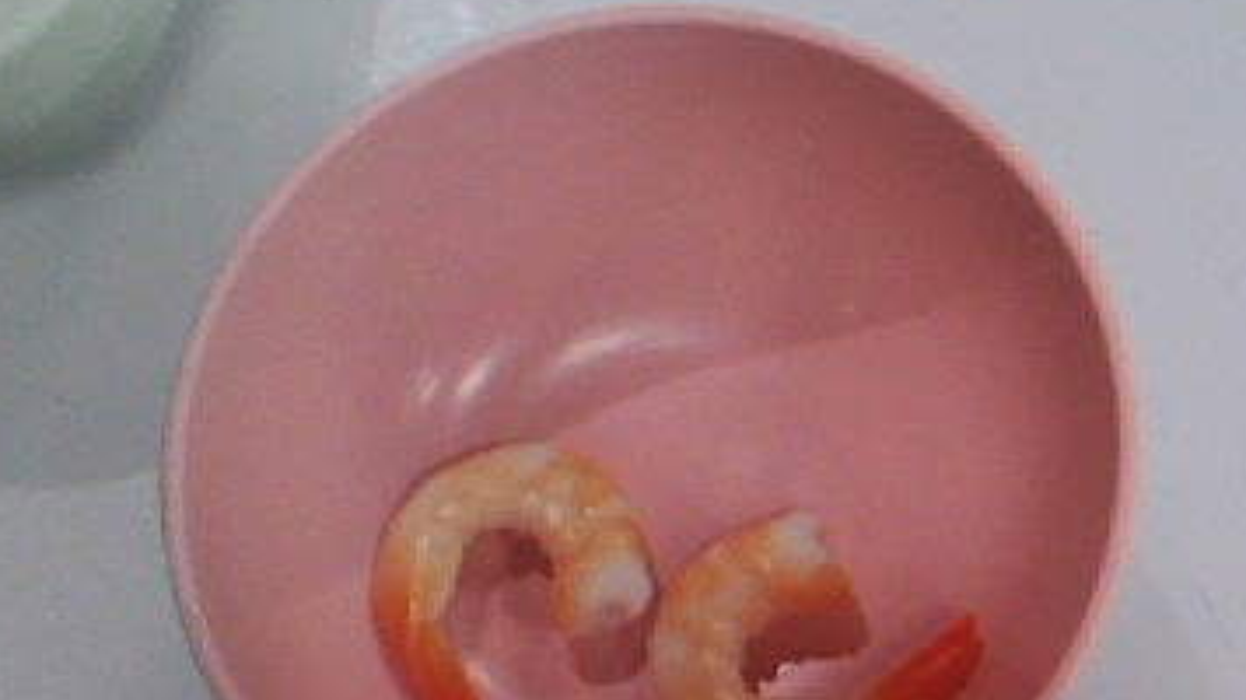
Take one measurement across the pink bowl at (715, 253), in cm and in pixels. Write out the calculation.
Actual size ≈ 13.1 cm
Opposite edges: (233, 258), (1077, 660)
Size in pixels = √((1077 - 233)² + (660 - 258)²) = 935 px
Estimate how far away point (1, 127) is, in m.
0.275
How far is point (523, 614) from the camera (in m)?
0.275
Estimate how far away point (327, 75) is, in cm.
32.2
